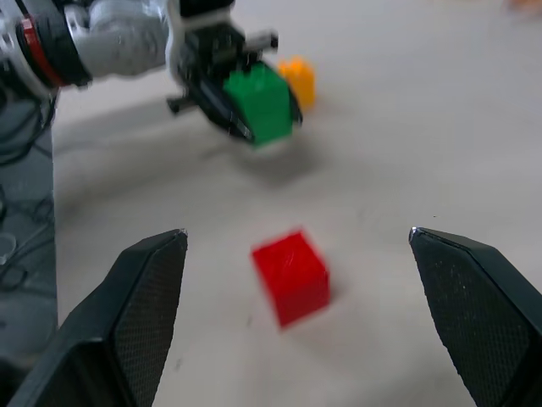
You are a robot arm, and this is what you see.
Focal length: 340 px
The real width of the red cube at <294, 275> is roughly 0.029 m.
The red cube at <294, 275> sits 0.158 m from the camera.
